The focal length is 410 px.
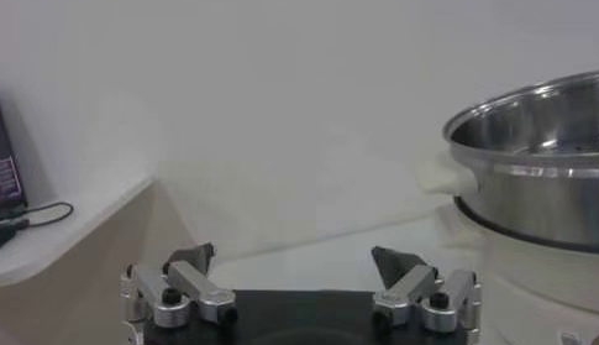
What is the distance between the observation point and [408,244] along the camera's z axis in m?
0.68

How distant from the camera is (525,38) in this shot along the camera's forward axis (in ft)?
2.14

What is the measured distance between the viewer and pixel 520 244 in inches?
13.66

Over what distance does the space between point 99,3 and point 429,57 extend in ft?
1.93

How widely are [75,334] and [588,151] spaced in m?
0.99

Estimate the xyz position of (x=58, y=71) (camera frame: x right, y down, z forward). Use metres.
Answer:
(-0.456, -0.191, 0.733)

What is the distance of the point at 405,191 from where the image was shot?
74.0cm

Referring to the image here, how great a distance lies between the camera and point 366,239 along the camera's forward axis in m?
0.73

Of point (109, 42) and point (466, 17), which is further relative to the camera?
point (109, 42)

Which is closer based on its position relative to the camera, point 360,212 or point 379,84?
point 379,84

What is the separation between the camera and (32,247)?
0.50 metres

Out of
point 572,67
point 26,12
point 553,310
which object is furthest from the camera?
point 26,12

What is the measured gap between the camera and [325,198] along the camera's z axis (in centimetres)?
75.6

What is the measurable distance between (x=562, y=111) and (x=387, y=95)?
0.906 ft

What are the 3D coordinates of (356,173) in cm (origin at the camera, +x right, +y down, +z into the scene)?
(10.1, 0.2, 74.0)

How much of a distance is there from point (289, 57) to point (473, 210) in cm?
42.3

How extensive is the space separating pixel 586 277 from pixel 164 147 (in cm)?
65.5

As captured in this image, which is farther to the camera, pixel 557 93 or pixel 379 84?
pixel 379 84

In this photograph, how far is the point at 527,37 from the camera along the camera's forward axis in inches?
25.67

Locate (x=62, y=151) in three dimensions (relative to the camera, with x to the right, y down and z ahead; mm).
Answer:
(-469, -41, 775)

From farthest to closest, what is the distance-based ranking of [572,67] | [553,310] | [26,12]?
[26,12], [572,67], [553,310]

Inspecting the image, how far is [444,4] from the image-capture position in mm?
653

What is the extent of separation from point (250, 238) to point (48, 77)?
1.614ft
